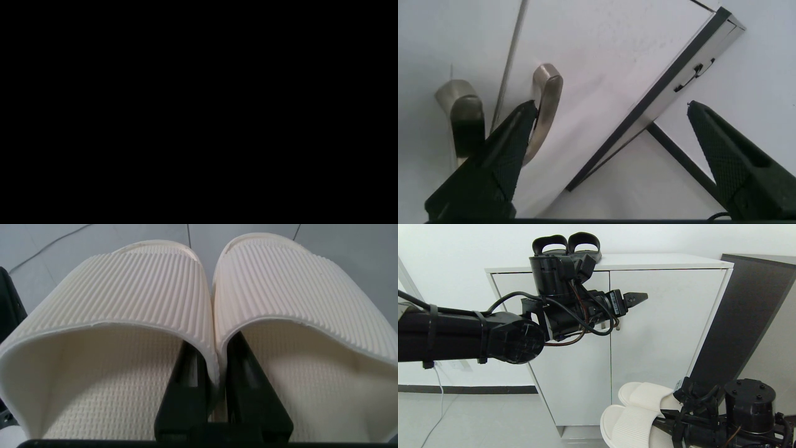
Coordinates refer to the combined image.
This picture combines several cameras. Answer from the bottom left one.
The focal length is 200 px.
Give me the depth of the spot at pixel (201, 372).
0.084 metres.
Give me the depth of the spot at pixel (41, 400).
0.110 metres.
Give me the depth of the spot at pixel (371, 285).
0.343 metres.
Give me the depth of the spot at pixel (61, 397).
0.117 metres.
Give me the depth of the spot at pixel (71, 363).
0.123 metres.
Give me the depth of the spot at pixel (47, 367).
0.113 metres.
